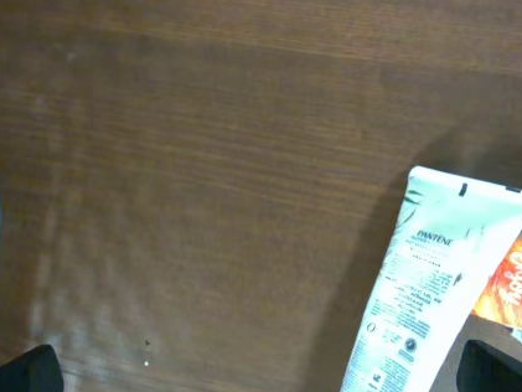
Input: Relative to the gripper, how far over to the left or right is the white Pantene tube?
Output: Right 11.6 centimetres
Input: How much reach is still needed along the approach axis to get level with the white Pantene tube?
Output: Approximately 13.8 centimetres
